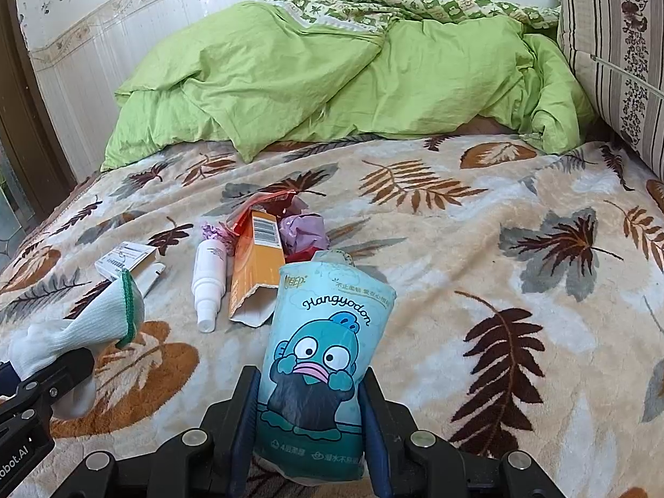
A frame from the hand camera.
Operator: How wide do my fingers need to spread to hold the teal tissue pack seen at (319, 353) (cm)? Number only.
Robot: 3.4
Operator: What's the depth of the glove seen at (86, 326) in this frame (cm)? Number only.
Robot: 14.6
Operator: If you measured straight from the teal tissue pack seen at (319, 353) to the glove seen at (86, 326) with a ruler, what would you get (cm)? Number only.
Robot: 12.8
